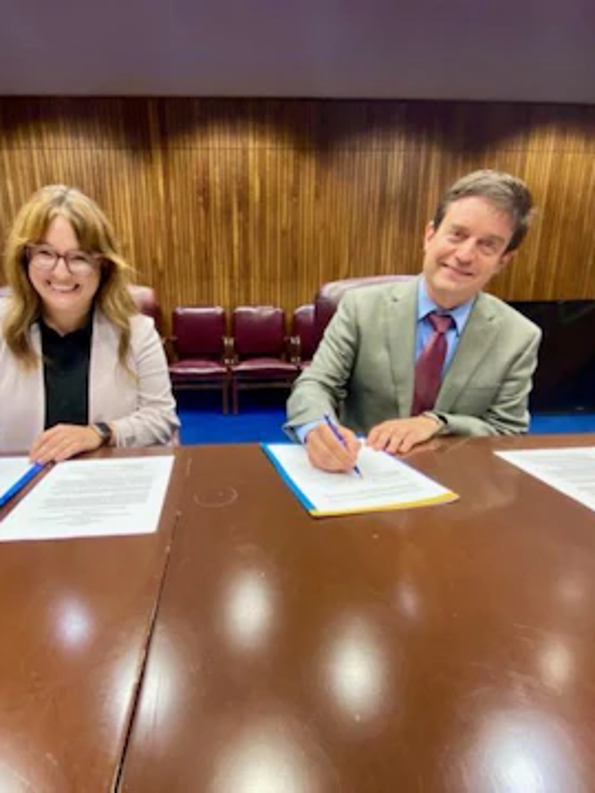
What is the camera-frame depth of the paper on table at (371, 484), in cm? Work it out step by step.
Edge pixels: (262, 446), (457, 497)
True span across the line of sight ≈ 32.5 cm
Apparent span = √((457 − 262)² + (497 − 446)²) = 202 px
Focal length ≈ 560 px
Distance from the camera = focal length × true span / apparent span = 560 × 32.5 / 202 = 90.1 cm
